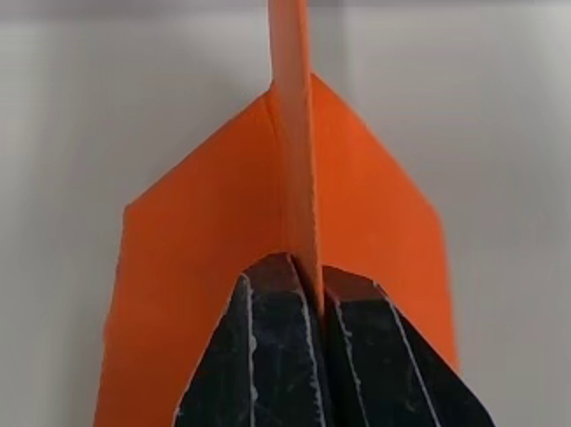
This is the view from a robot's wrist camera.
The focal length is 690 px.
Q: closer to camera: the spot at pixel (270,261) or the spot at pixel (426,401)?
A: spot at pixel (426,401)
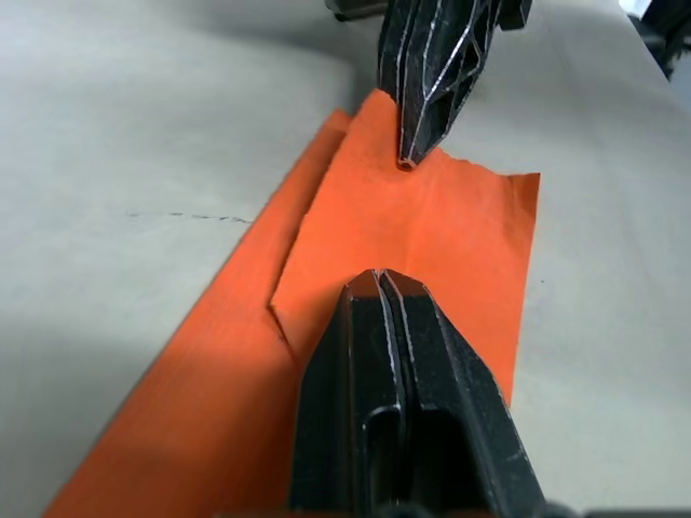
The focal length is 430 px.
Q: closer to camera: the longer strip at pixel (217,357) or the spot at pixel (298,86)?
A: longer strip at pixel (217,357)
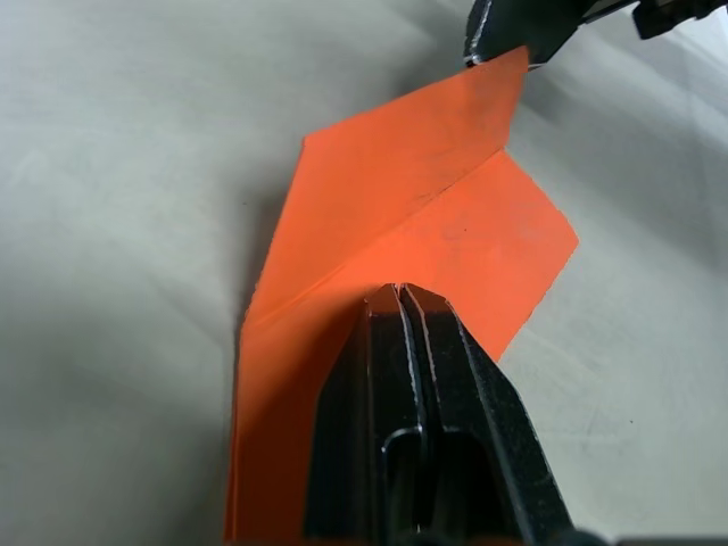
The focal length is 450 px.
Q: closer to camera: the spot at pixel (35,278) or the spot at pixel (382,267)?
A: spot at pixel (35,278)
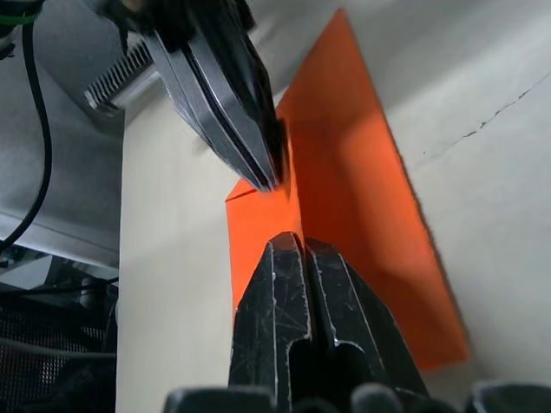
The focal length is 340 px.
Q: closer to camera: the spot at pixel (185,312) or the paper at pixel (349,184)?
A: paper at pixel (349,184)
